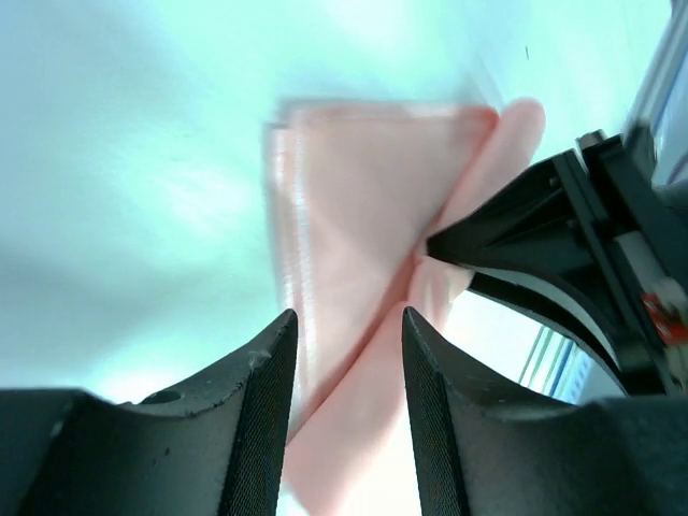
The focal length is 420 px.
Q1. Which is further into the scene, the surface at x=97, y=292 or the surface at x=560, y=162?
A) the surface at x=560, y=162
B) the surface at x=97, y=292
A1. A)

Q2. Please compute the straight-line distance between the surface at x=560, y=162 and the surface at x=428, y=140.
A) 1.9 in
B) 4.2 in
C) 2.8 in
D) 1.3 in
A2. C)

Q3. Need to know if the surface at x=428, y=140 is further from the camera than the surface at x=165, y=156.
A) Yes
B) No
A3. A)

Q4. Guess how far the surface at x=218, y=280 is from the lens.
A) 1.3 in
B) 3.9 in
C) 2.3 in
D) 6.7 in
A4. D)

